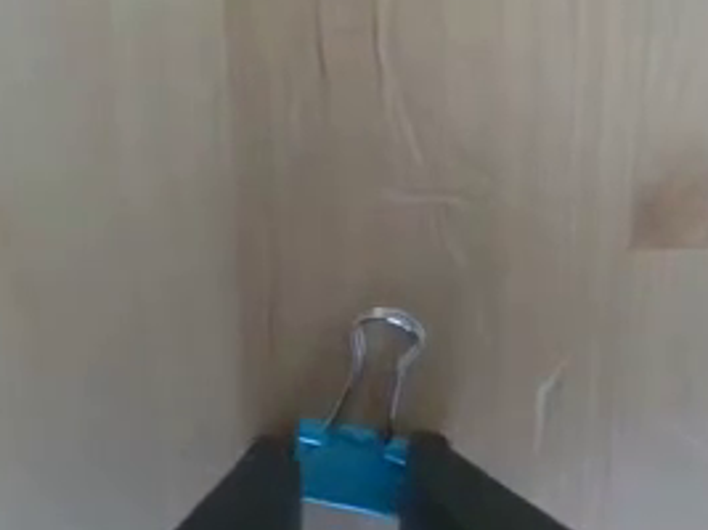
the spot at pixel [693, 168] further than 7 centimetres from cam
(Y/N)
Y
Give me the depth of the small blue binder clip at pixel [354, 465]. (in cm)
10.3 centimetres
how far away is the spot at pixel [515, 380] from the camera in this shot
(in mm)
106 millimetres
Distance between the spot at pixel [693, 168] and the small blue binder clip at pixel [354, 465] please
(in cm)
5.2 centimetres
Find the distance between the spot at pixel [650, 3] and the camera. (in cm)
9.9 centimetres
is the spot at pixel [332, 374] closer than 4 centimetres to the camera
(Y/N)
N
